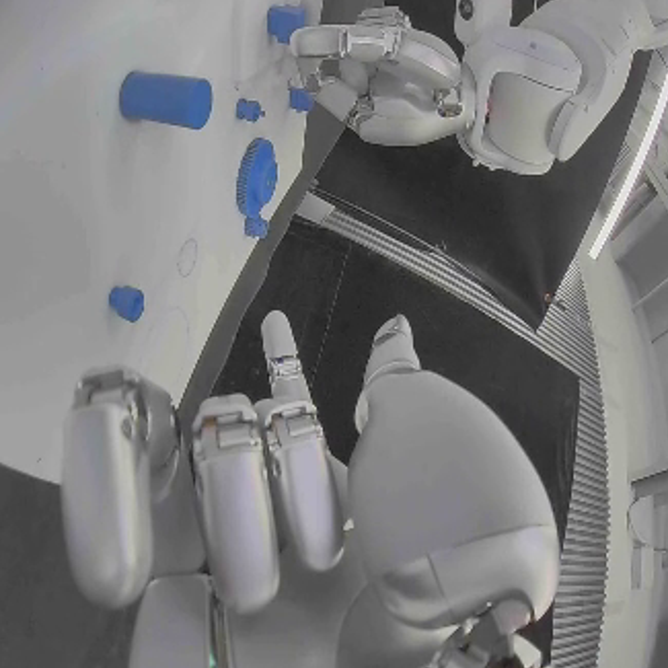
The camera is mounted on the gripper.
Q: Report the depth difference of the surface at <299, 128> with respect to the surface at <175, 342>. A rough figure will do. Tell me briefly.
A: Close to 5 inches.
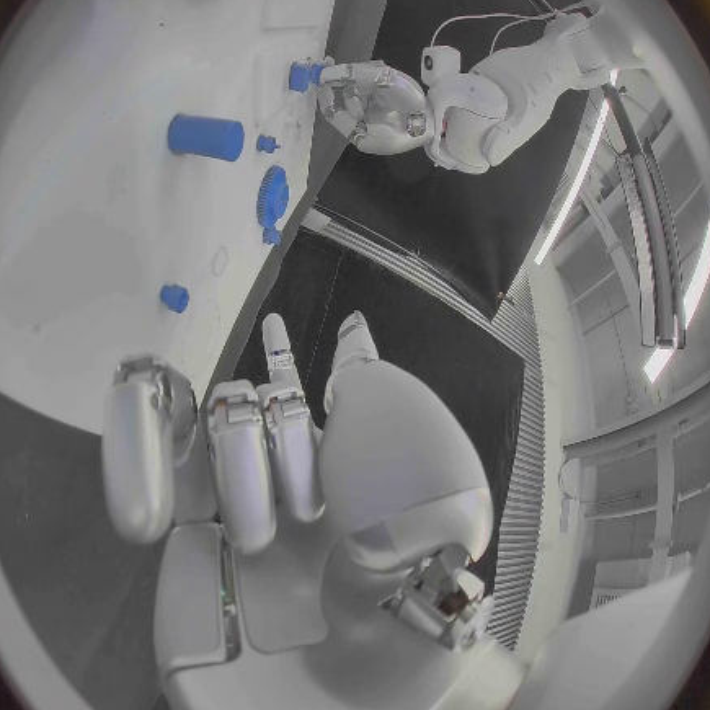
Q: Report the depth difference of the surface at <343, 165> with respect to the surface at <191, 283>. A rough figure will do. Tell me briefly.
A: Close to 30 inches.
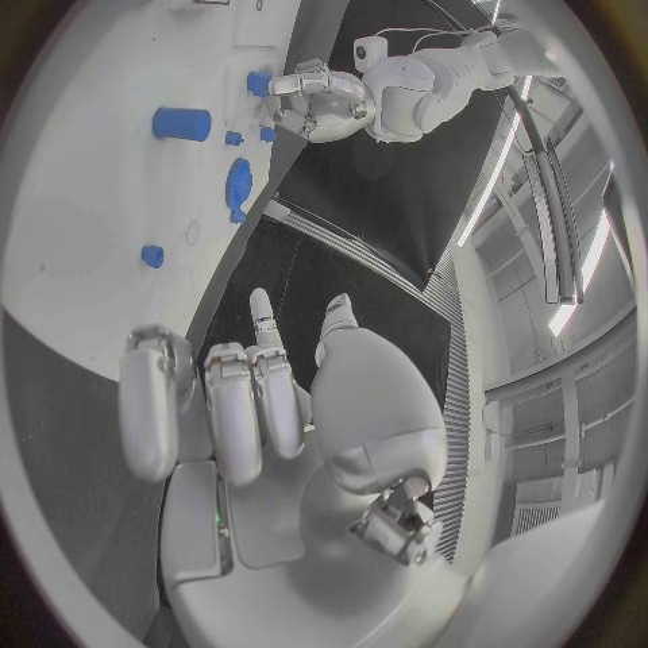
Q: Report the depth difference of the surface at <274, 259> with respect to the surface at <161, 317>. A rough figure will do. Tell me briefly.
A: Close to 28 inches.
